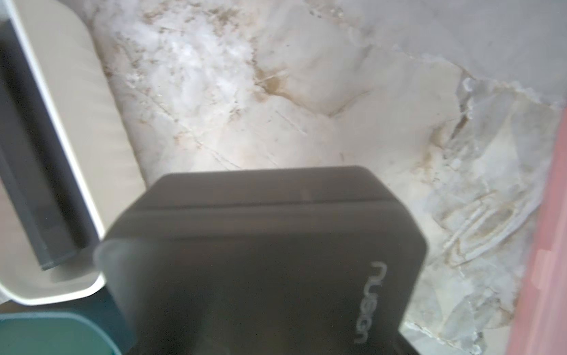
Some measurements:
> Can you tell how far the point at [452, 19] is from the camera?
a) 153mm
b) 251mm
a)
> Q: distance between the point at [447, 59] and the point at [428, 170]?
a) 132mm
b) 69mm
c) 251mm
b)
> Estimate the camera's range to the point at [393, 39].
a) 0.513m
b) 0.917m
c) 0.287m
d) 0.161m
d)
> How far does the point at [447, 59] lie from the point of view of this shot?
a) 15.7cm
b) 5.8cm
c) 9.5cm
a)
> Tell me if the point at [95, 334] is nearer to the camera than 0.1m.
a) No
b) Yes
a)
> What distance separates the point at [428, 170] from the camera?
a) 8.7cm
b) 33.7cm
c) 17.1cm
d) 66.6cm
c)
